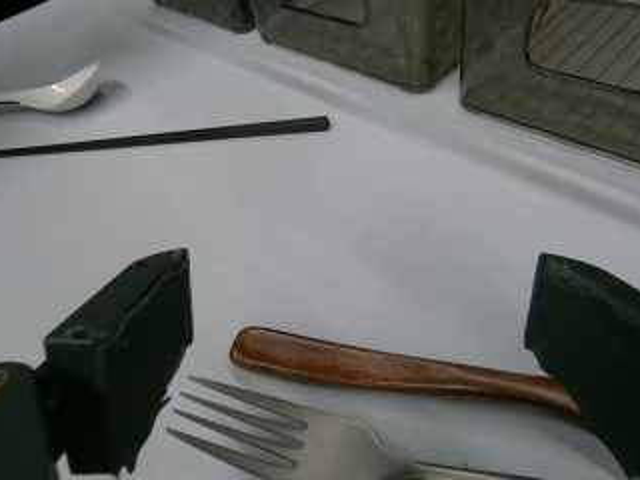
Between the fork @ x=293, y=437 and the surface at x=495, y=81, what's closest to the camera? fork @ x=293, y=437
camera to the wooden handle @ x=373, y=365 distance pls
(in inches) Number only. 5.6
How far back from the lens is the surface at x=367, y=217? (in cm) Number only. 19.1
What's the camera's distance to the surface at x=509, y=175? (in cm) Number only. 18.9
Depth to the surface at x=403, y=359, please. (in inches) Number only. 5.5
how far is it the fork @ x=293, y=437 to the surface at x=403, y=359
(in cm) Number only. 4.3
